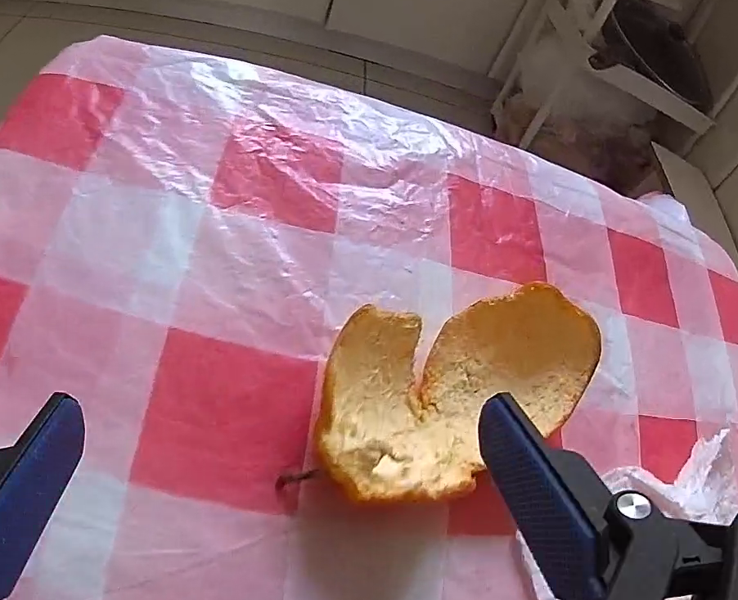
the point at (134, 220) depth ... 178 mm.
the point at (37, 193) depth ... 166 mm.
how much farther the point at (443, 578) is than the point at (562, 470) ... 66 mm.
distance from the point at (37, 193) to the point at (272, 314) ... 108 mm.
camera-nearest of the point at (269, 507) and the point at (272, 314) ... The point at (269, 507).
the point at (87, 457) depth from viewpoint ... 134 mm.
